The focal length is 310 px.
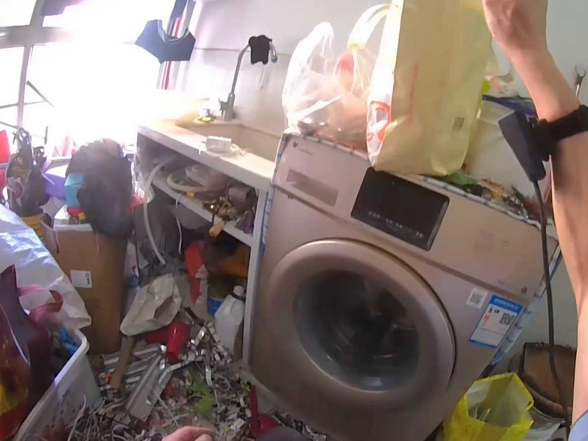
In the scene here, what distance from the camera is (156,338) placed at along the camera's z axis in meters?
1.08

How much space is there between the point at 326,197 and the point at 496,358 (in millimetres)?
492

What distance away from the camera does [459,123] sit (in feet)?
1.47

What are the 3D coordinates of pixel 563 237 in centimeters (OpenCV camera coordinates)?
(25.7, 1.8, 21.5)

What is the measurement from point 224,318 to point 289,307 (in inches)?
15.12

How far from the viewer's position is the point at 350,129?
660 millimetres

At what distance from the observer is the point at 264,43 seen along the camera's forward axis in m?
1.22

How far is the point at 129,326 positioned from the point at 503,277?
1214mm

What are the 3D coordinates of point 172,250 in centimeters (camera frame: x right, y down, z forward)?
(-63.3, 15.4, 150.7)

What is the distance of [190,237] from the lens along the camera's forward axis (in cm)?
134.6

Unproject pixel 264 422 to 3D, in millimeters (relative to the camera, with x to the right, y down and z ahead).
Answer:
(-125, 646, 848)

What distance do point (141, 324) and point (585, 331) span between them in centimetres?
127.7

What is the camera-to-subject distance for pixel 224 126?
1.41 m

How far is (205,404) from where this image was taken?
888 millimetres

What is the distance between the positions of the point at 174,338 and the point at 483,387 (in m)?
0.99

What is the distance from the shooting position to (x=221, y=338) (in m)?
1.06

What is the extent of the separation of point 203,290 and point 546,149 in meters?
1.37

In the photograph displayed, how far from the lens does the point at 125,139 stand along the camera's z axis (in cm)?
135.1
